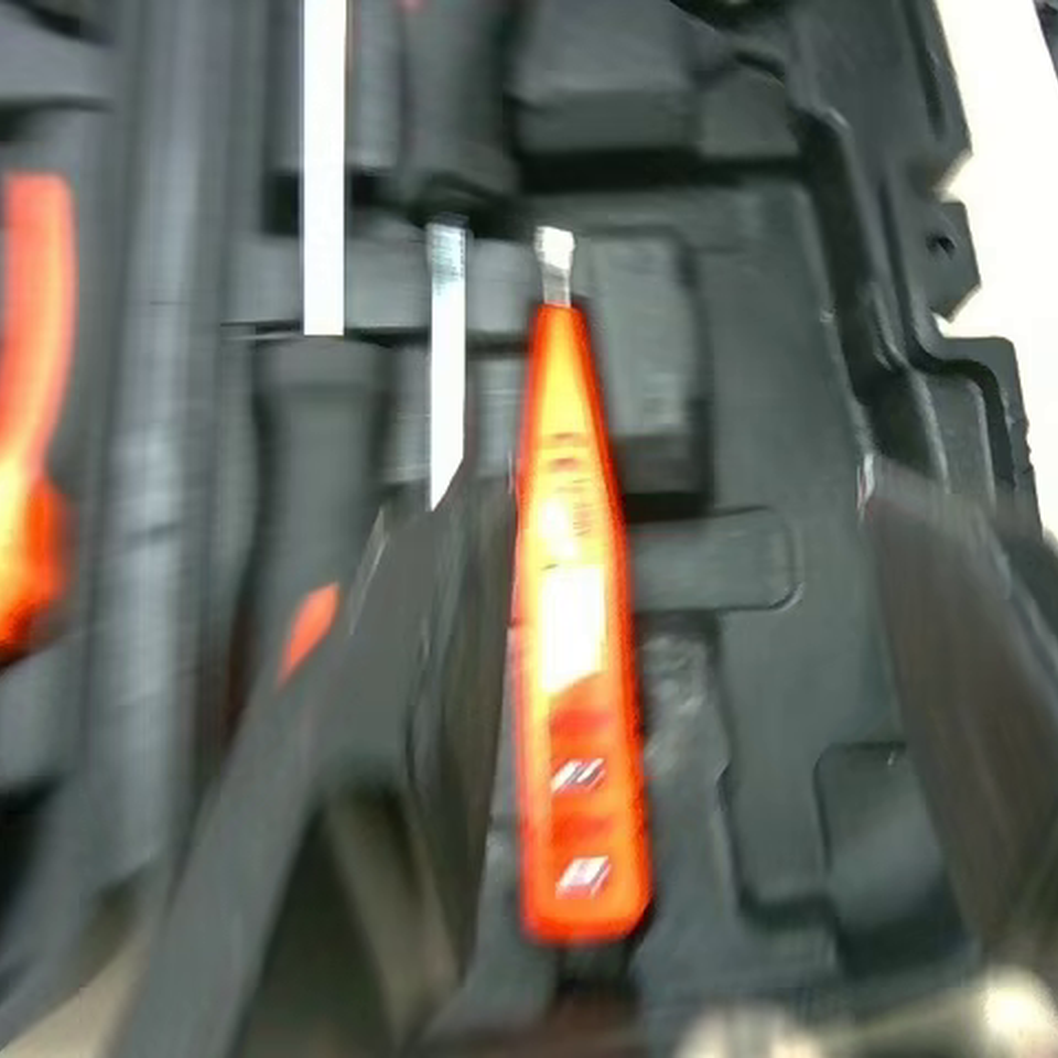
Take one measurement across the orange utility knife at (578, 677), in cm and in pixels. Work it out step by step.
True size ~ 12.1 cm
Endpoints: (560, 231), (589, 943)
Apparent size = sqrt((589 - 560)**2 + (943 - 231)**2) = 713 px
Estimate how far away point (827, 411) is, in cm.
16.6
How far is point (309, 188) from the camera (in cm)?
15.1
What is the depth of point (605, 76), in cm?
16.4
